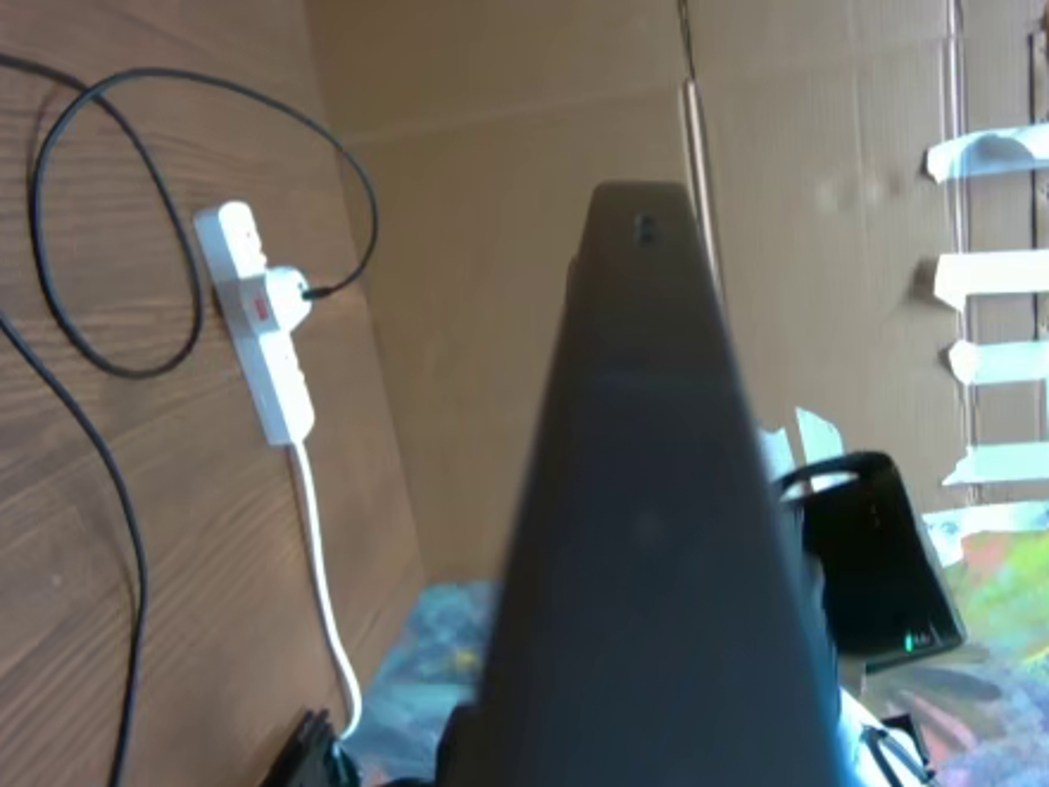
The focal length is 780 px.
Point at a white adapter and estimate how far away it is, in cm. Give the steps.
Pixel: (267, 307)
Edge pixels: (231, 204), (310, 428)
Span in the image = √((310 - 231)² + (428 - 204)²) = 238 px
Actual span ≈ 20.5 cm
Distance from the camera = focal length · actual span / span in the image = 780 · 20.5 / 238 = 67.2 cm
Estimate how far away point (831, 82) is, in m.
0.919
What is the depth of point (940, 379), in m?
1.004
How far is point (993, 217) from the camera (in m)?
0.950
